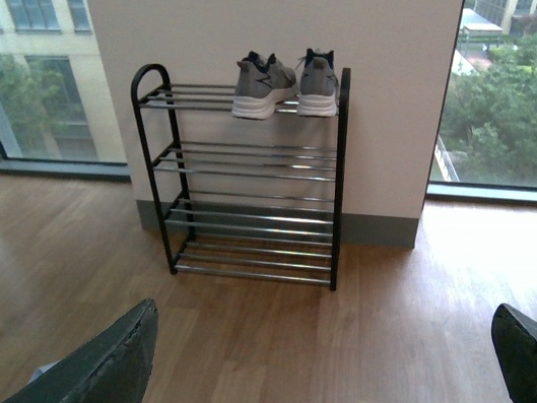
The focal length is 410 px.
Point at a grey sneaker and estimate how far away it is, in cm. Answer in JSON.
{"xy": [266, 81], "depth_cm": 83.0}
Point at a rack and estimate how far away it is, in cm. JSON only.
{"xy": [273, 248], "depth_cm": 129.4}
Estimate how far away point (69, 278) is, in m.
1.203
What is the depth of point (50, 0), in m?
1.427
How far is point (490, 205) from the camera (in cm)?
149.6
